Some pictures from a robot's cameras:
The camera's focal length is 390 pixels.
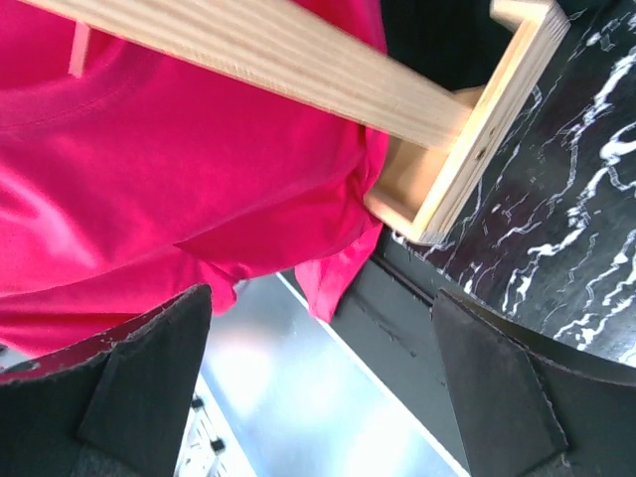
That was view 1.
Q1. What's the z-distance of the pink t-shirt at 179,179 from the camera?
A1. about 9.8 inches

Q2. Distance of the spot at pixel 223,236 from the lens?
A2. about 13.1 inches

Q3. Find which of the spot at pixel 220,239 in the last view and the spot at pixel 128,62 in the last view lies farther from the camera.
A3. the spot at pixel 220,239 in the last view

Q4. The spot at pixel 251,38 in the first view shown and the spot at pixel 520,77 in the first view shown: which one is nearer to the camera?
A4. the spot at pixel 251,38 in the first view shown

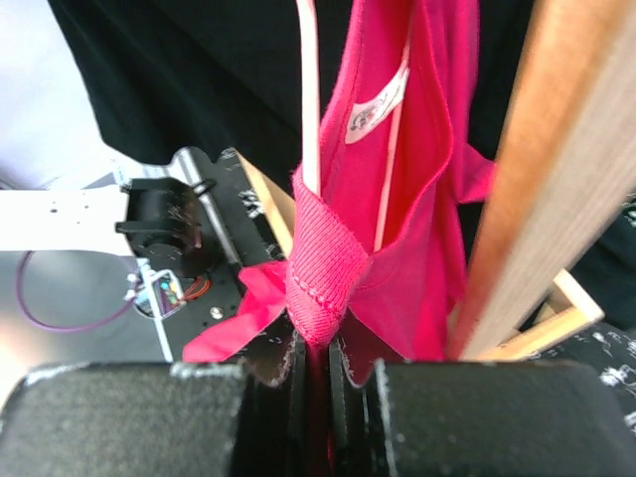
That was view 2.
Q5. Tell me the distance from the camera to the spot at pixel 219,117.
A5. about 15.6 inches

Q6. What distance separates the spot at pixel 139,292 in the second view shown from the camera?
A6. about 20.8 inches

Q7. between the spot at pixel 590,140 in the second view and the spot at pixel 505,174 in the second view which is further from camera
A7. the spot at pixel 505,174 in the second view

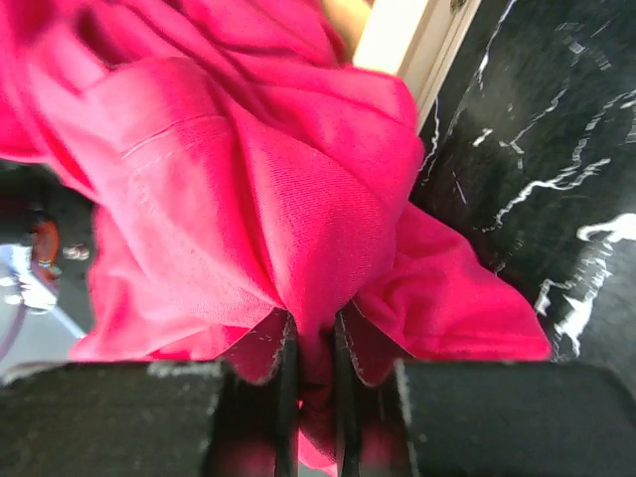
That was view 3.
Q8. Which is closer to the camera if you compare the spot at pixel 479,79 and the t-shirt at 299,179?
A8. the t-shirt at 299,179

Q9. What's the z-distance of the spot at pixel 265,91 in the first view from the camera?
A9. about 10.8 inches

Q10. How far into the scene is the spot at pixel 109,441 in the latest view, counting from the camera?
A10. about 1.2 inches

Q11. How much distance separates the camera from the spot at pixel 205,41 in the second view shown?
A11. about 12.7 inches

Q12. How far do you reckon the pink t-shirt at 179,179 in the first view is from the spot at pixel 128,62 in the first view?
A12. about 2.8 inches

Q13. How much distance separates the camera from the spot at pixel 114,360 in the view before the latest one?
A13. about 19.4 inches

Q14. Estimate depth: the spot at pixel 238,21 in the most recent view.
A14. about 6.0 inches

